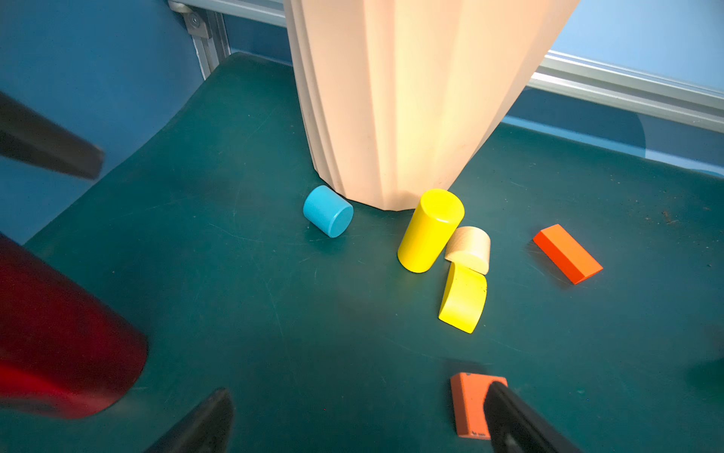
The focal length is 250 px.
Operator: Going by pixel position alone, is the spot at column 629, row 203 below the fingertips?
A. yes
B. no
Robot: B
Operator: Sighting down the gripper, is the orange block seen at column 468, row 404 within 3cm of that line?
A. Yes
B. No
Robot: B
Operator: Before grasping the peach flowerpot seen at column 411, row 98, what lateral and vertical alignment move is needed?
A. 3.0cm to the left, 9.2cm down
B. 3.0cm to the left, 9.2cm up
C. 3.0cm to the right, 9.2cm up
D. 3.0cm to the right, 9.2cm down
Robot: C
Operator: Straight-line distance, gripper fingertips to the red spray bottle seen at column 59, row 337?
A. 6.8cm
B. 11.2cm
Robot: B
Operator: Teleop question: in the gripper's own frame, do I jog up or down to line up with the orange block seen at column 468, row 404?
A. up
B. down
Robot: B
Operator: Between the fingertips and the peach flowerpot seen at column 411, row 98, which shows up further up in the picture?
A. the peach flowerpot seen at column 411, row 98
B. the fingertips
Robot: A
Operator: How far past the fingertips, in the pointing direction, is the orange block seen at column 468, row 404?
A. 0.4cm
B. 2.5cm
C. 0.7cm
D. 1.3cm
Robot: B
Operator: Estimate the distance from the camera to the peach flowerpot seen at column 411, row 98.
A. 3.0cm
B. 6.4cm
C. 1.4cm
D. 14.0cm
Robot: D
